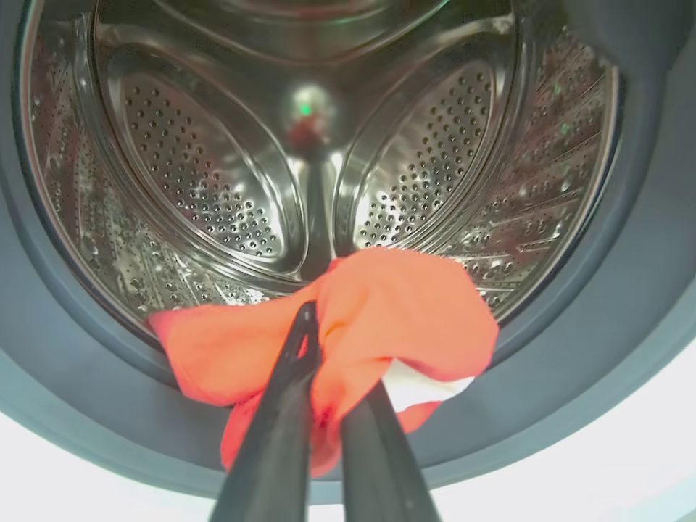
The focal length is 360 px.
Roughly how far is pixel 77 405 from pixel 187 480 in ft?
0.226

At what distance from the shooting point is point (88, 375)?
17.1 centimetres

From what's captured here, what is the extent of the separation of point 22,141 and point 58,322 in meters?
0.087

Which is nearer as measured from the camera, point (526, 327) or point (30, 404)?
point (30, 404)

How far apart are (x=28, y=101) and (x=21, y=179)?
33 millimetres

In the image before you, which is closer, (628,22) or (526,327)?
(628,22)

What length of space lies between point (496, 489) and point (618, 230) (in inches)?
5.86

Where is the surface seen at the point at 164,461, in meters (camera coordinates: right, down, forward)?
(-0.096, 0.106, 0.179)

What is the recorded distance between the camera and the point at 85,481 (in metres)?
0.153

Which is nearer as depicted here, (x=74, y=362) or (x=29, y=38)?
(x=29, y=38)

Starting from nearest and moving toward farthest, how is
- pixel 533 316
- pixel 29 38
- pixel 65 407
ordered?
1. pixel 29 38
2. pixel 65 407
3. pixel 533 316

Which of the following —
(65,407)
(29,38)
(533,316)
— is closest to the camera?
(29,38)

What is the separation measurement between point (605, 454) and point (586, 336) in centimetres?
6.2

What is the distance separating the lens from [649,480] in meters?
0.197

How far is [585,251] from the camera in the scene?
0.603ft

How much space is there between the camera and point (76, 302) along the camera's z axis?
0.183 m

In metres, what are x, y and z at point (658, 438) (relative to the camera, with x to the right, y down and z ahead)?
(0.152, 0.087, 0.176)

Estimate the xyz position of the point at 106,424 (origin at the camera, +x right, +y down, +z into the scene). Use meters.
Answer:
(-0.120, 0.082, 0.167)

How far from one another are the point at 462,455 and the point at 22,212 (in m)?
0.249

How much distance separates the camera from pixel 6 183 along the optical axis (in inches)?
4.95

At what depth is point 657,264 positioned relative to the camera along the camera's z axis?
14.8cm

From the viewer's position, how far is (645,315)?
151 mm

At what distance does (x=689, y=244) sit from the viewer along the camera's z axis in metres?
0.133
